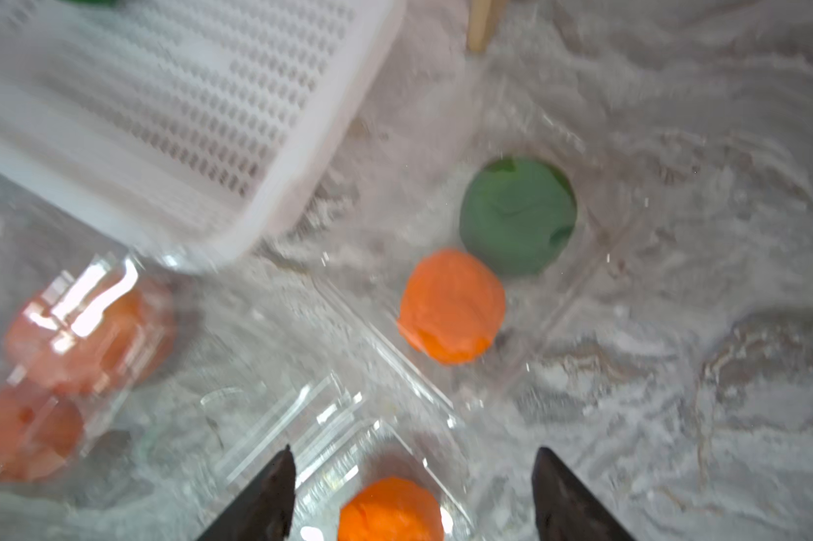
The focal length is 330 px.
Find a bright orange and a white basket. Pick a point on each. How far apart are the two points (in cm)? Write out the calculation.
Bright orange: at (450, 321), depth ≈ 18.7 cm
White basket: at (168, 110), depth ≈ 26.9 cm
Difference in the image plane ≈ 26.6 cm
Depth difference = 26.9 - 18.7 = 8.2 cm
Straight-line distance = sqrt(difference in the image plane^2 + depth difference^2) = sqrt(26.6^2 + 8.2^2) = 27.8 cm
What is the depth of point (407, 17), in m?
0.274
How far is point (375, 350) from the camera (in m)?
0.244
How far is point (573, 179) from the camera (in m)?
0.250
